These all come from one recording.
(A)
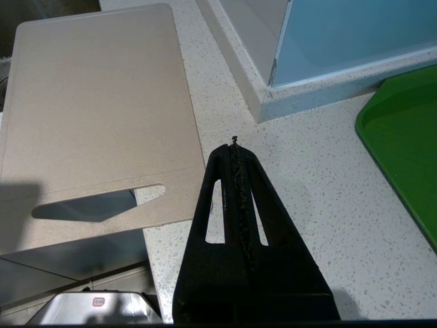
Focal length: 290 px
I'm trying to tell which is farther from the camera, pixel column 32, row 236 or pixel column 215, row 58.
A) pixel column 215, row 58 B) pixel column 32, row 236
A
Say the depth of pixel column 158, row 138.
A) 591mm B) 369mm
B
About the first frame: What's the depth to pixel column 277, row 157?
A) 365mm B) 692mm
A
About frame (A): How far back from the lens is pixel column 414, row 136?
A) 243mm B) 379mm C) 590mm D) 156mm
B
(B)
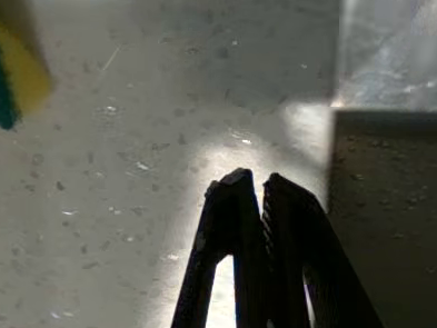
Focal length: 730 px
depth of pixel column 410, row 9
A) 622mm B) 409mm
B
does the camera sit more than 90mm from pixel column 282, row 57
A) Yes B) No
A
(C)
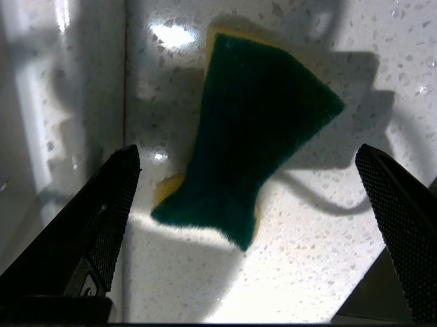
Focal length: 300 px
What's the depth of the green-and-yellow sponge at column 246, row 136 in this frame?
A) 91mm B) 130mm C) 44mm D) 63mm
B
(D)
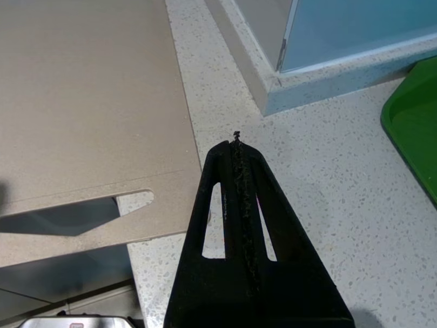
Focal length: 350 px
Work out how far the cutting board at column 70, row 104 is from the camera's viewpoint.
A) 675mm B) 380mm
B
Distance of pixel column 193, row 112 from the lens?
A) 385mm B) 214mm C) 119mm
A
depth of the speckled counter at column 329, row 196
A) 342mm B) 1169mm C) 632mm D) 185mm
A
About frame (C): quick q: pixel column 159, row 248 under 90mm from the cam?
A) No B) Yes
A
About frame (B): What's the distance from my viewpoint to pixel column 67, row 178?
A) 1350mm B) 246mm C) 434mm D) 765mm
B
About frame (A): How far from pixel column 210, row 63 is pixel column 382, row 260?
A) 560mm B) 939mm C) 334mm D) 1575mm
C
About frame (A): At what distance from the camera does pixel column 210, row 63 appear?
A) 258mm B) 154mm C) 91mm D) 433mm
D
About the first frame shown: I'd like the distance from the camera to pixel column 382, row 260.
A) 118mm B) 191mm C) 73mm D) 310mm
D
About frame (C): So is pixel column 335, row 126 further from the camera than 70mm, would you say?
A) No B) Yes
B
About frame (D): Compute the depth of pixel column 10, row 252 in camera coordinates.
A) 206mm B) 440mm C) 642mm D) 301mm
D
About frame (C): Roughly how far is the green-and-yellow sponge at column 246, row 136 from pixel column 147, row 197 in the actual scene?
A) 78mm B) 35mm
A
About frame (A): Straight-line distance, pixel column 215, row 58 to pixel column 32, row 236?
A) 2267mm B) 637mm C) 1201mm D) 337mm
D
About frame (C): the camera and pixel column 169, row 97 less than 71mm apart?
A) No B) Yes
A
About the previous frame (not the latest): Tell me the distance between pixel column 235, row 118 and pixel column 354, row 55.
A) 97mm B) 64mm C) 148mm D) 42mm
B
